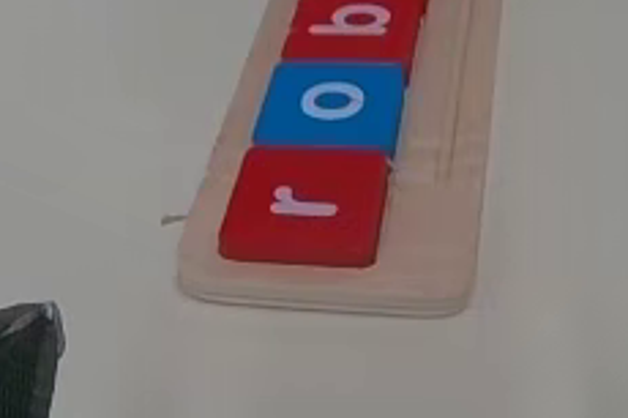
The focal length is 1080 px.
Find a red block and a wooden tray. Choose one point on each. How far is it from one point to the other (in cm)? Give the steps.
Red block: at (309, 206), depth: about 21.8 cm
Wooden tray: at (430, 247), depth: about 21.4 cm
Gap across the image: about 2.5 cm
Depth gap = 21.8 - 21.4 = 0.4 cm
Total distance = sqrt(gap across the image^2 + depth gap^2) = sqrt(2.5^2 + 0.4^2) = 2.5 cm
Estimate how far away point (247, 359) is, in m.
0.203
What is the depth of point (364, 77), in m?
0.247
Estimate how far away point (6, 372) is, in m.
0.093
